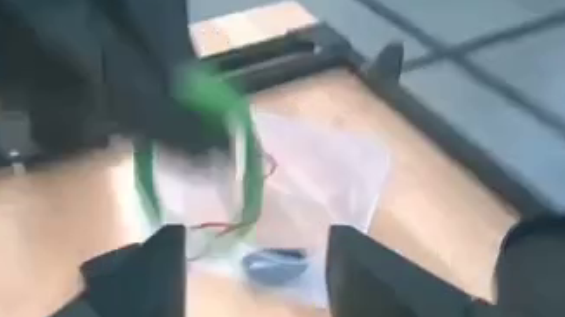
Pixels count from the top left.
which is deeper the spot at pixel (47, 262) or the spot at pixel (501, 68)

spot at pixel (501, 68)

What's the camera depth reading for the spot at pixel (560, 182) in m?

1.983

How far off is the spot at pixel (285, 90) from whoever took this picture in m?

0.703

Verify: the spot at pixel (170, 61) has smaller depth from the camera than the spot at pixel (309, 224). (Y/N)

Y

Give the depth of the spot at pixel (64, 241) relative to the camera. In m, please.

0.499

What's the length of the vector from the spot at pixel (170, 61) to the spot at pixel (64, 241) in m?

0.406

